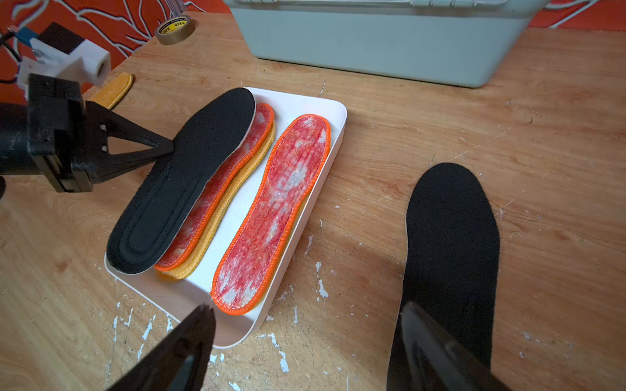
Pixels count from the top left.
(1) Please report the left/right offset of the black insole at pixel column 212, row 135 from the gripper. (in inches) Just the number. Count right as positive.
Solution: -4.7
(2) Quick check: fingertips to the black insole at pixel column 212, row 135, along the approach axis, how far (inches)? Just the number.
Solution: 8.2
(3) The black insole at pixel column 212, row 135: does the gripper go up or down in its camera picture to point straight at it?
Solution: up
